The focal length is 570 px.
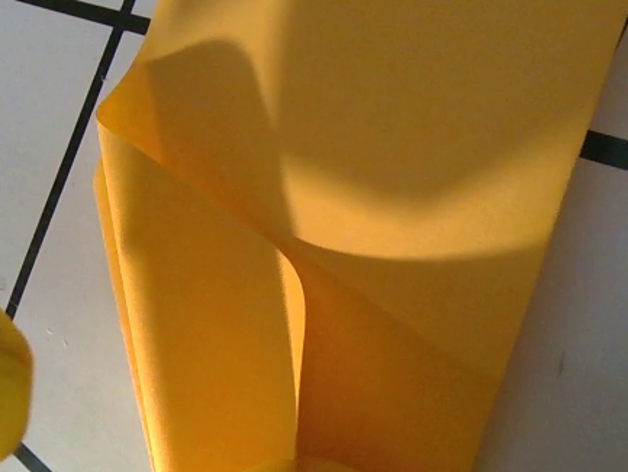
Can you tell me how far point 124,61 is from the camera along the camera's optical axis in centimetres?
13.1

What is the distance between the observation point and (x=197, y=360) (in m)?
0.100

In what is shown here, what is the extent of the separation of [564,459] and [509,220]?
3.4 cm

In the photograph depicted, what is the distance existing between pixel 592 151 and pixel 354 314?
0.136 ft

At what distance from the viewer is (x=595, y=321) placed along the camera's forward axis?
80 millimetres

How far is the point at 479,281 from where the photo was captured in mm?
84

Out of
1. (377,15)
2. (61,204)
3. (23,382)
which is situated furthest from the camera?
(61,204)

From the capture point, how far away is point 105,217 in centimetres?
12.4

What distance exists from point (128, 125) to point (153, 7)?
3.0cm

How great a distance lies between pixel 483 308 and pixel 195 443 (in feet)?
0.178

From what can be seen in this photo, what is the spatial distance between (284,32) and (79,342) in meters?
0.078

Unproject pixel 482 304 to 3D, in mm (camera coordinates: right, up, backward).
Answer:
(24, -10, -84)

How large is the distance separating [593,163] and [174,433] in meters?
0.080

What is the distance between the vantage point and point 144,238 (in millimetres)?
107

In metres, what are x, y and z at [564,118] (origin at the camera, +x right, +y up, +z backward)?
(0.035, 0.016, -0.083)

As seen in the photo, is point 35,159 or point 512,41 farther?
point 35,159

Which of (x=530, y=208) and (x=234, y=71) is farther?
(x=234, y=71)

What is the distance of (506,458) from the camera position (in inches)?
3.19

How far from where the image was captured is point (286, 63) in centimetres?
10.3

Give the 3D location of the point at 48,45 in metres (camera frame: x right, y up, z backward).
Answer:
(-0.067, 0.048, -0.145)

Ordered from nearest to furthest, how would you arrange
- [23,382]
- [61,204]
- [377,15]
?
[23,382]
[377,15]
[61,204]

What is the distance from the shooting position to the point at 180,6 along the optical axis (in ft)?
0.398
